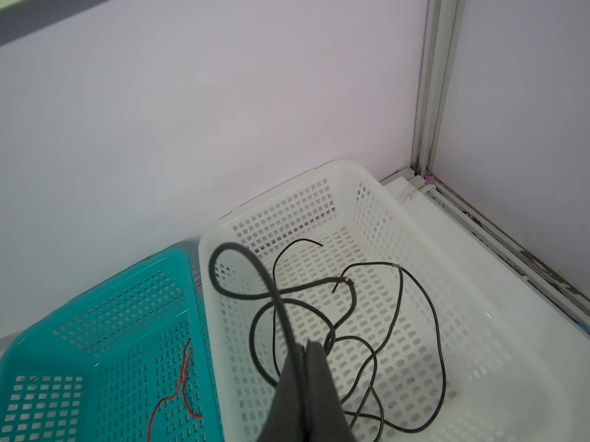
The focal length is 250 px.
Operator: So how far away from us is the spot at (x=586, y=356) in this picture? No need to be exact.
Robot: 263 mm.
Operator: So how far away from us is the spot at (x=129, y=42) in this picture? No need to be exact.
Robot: 225 mm.
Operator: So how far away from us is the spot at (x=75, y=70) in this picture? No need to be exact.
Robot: 224 mm.
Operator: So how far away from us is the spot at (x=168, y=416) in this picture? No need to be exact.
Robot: 345 mm.
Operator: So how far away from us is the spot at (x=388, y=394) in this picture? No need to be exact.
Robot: 289 mm.
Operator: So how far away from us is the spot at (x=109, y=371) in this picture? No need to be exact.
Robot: 402 mm.
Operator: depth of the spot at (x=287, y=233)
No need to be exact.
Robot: 419 mm.
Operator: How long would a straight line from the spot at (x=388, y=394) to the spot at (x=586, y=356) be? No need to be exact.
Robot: 216 mm.
